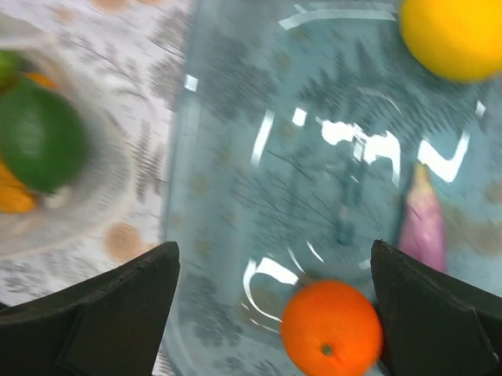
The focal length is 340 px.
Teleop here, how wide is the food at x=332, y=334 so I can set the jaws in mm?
72 mm
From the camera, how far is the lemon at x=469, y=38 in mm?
213 mm
